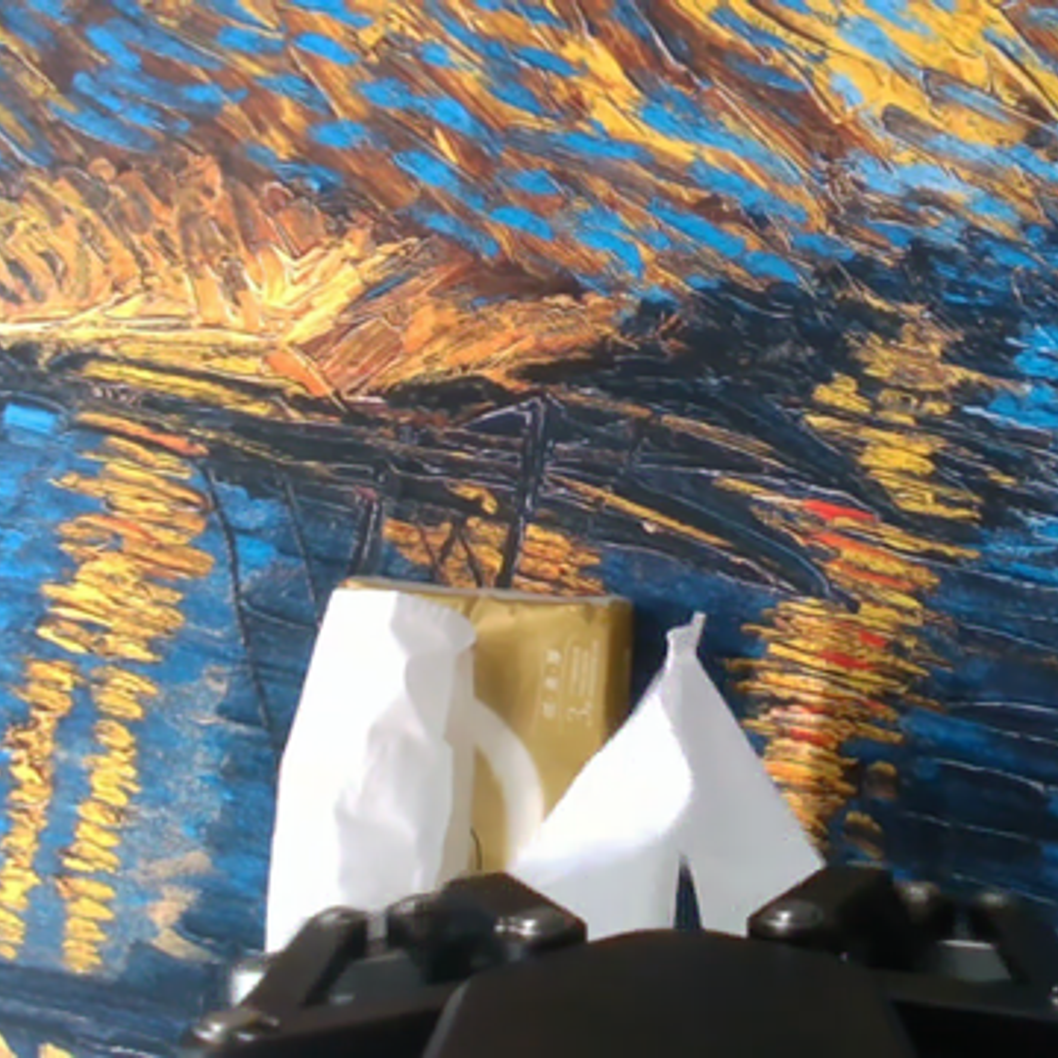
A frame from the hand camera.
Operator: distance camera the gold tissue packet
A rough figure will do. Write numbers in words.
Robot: thirty-nine centimetres
